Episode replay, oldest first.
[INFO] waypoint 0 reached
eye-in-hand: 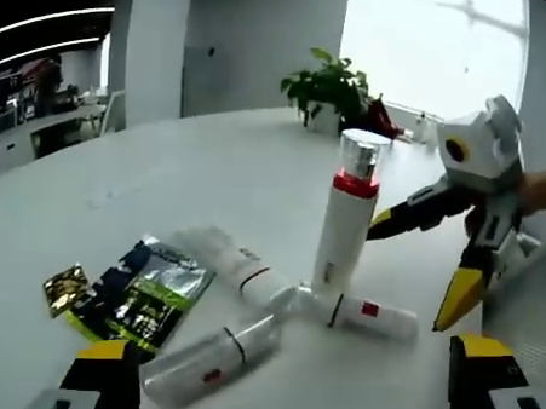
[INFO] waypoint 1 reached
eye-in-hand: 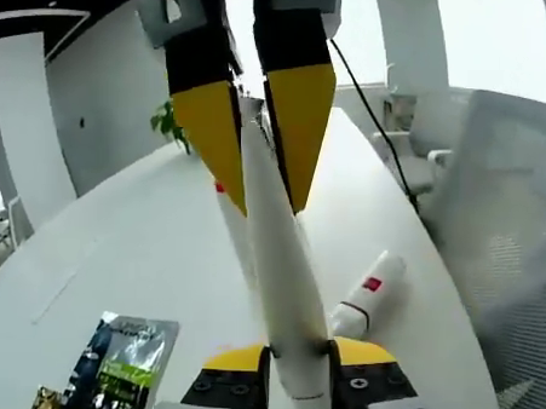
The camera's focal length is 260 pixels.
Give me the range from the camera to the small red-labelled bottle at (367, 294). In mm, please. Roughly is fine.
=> 191 mm
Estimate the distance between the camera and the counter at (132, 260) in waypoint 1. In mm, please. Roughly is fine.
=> 362 mm
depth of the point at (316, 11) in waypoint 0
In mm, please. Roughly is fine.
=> 2096 mm
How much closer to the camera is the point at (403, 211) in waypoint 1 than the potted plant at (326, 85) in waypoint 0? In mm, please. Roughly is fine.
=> 520 mm
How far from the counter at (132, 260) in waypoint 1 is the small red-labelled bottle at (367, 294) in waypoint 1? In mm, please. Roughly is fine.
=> 350 mm
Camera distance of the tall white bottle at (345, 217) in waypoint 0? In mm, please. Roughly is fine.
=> 211 mm
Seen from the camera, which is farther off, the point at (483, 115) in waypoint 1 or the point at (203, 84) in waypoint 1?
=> The point at (483, 115) in waypoint 1
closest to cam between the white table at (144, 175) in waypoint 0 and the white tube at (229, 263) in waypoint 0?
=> The white tube
